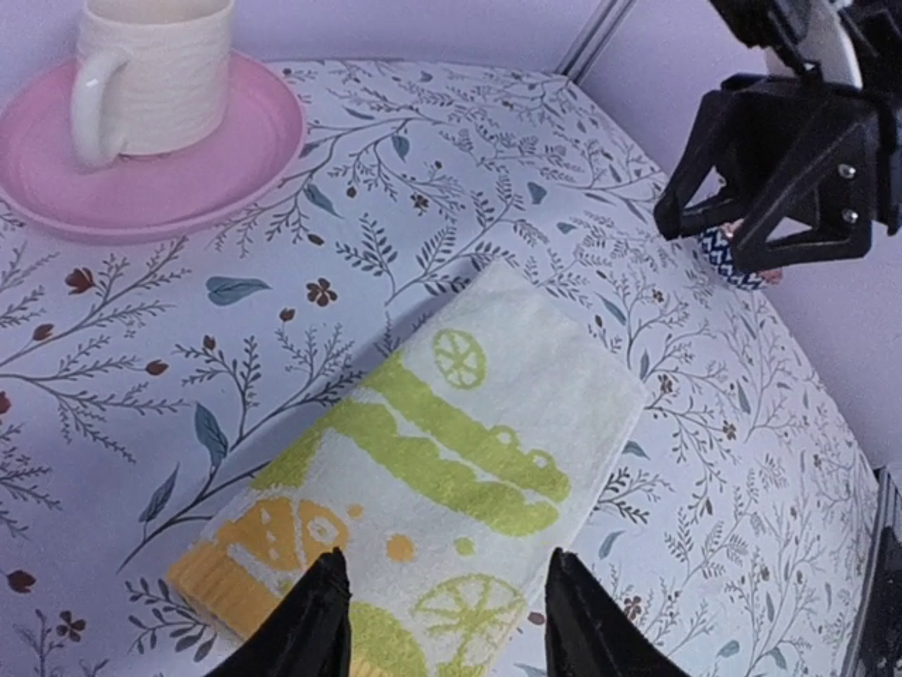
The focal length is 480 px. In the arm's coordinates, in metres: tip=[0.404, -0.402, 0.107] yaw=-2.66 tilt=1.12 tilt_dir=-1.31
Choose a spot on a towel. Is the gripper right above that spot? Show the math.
Towel: pixel (465, 461)
Spot straight below the gripper: (344, 597)
Offset right in the picture ~ 0.048 m
Offset up in the picture ~ 0.063 m
Picture right, in the arm's axes = (cos(yaw), sin(yaw)) = (cos(-2.66), sin(-2.66)) = (-0.886, -0.463)
Picture up, in the arm's axes = (-sin(yaw), cos(yaw)) = (0.463, -0.886)
Move = offset right * picture right + offset up * picture up = 0.048 * (-0.886, -0.463) + 0.063 * (0.463, -0.886) = (-0.013, -0.078) m
Goal = tip + move = (0.404, -0.402) + (-0.013, -0.078) = (0.391, -0.480) m
Length of the move = sqrt((-0.013)**2 + (-0.078)**2) = 0.079 m
Lined up (within 0.02 m)? 0.079 >= 0.02, so no
